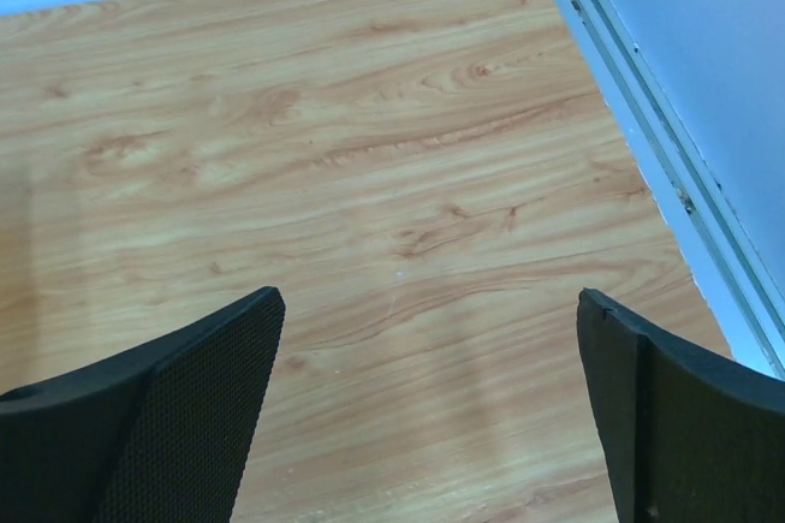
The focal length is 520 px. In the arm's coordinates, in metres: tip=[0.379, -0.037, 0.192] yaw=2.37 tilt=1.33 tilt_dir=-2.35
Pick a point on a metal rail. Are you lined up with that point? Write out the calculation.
Metal rail: pixel (677, 177)
Going straight down, the gripper lands at: (430, 398)
Offset right in the image ≈ 0.185 m
Offset up in the image ≈ 0.164 m
Image right, in the arm's axes = (cos(yaw), sin(yaw)) = (cos(2.37), sin(2.37)) = (-0.717, 0.697)
Image up, in the arm's axes = (-sin(yaw), cos(yaw)) = (-0.697, -0.717)
Move = offset right × image right + offset up × image up = 0.185 × (-0.717, 0.697) + 0.164 × (-0.697, -0.717) = (-0.247, 0.011) m
Target = tip + move = (0.379, -0.037) + (-0.247, 0.011) = (0.132, -0.026) m
Distance to move = √((-0.247)² + 0.011²) = 0.247 m
Lined up (within 0.02 m)? 0.247 ≥ 0.02, so no
